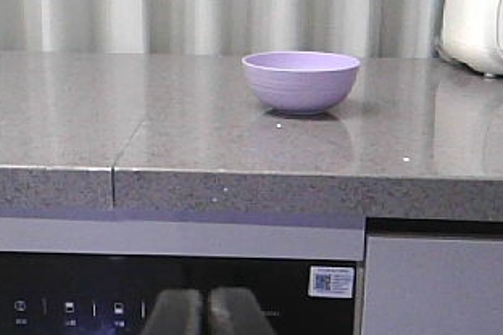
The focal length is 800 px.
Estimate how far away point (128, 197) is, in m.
0.716
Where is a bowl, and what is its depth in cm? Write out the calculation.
Location: (292, 81)
Edge pixels: (249, 82), (353, 82)
Apparent size = 353 - 249 = 104 px
Actual size ≈ 11.5 cm
Distance = focal length × actual size / apparent size = 800 × 11.5 / 104 = 88.5 cm
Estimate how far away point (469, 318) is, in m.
0.742
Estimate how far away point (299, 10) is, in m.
1.307
